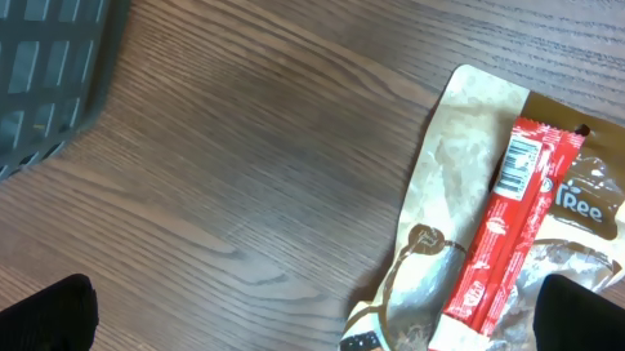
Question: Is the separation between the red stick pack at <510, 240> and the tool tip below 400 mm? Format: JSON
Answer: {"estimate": true}

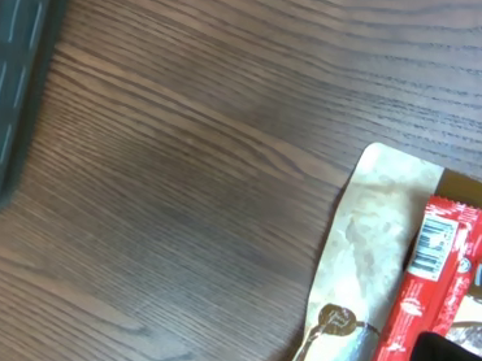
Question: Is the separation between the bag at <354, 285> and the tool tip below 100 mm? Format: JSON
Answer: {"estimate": false}

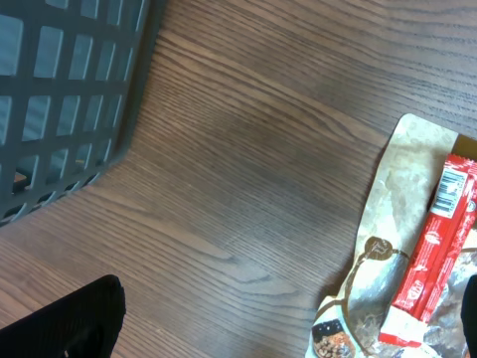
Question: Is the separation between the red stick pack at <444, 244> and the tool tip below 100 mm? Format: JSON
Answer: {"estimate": false}

